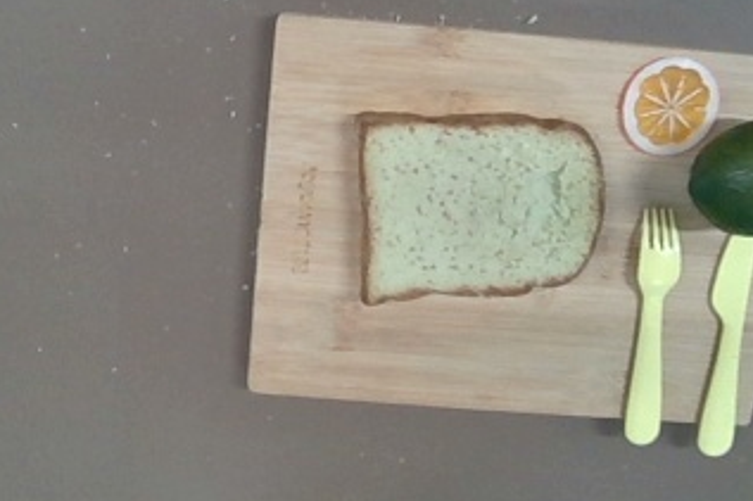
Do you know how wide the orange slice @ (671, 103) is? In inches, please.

2.2 in

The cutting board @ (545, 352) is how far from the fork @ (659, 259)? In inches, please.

3.6 in

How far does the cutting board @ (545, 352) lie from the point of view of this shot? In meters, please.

0.580 m

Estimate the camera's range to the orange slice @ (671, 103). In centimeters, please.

53.2 cm

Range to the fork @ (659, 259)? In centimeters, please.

55.1 cm

